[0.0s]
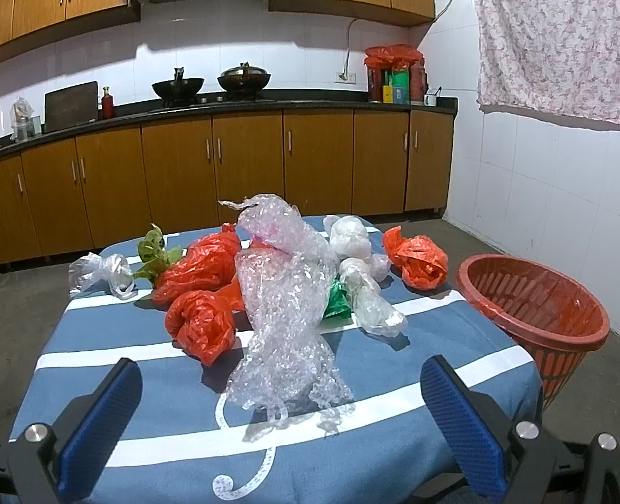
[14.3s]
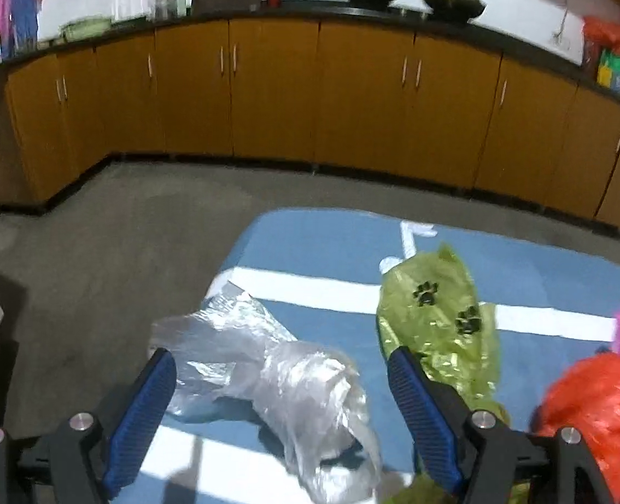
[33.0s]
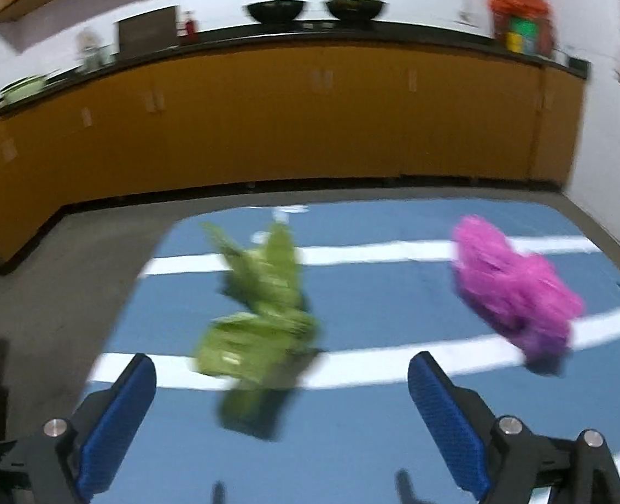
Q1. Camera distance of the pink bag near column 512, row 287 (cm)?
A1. 21.2

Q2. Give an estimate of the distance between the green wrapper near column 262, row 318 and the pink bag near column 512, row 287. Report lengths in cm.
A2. 17.8

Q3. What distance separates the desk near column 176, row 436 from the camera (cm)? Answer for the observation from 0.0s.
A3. 22.4

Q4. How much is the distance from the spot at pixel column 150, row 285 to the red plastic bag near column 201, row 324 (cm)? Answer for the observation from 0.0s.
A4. 21.5

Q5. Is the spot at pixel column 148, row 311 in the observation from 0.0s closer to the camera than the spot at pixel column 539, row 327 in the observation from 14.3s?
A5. no

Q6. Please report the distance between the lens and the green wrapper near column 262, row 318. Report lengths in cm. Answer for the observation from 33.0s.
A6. 19.0

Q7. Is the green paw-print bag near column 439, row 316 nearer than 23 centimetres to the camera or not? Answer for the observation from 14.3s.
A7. yes

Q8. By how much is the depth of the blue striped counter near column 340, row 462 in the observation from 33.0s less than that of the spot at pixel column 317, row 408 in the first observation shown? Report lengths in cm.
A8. 10.8

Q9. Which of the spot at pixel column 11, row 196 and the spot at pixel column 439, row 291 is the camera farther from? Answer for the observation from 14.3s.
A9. spot at pixel column 11, row 196

